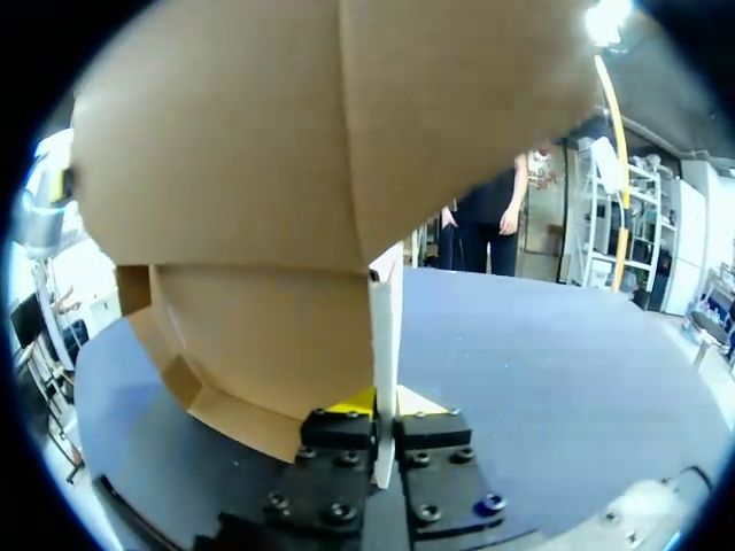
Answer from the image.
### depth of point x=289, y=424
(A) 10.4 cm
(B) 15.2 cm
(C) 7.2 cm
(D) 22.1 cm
B

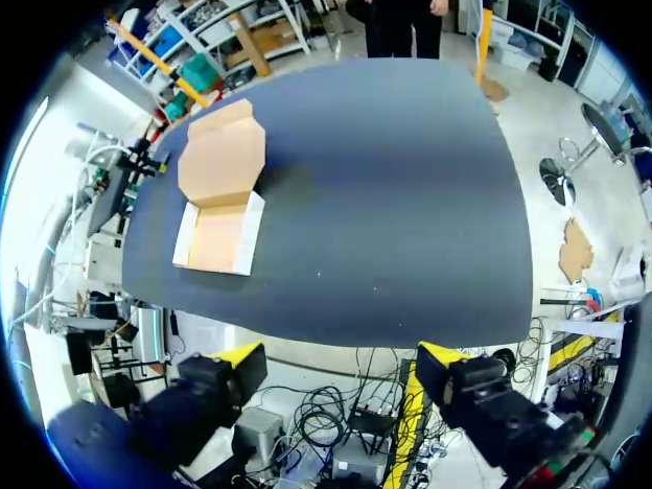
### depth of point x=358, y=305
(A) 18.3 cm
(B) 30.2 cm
B

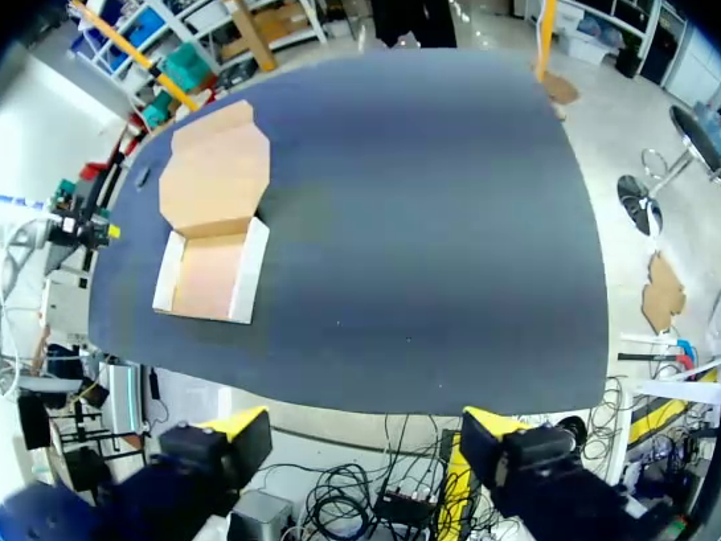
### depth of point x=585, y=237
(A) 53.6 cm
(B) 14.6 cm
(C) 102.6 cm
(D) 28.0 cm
D

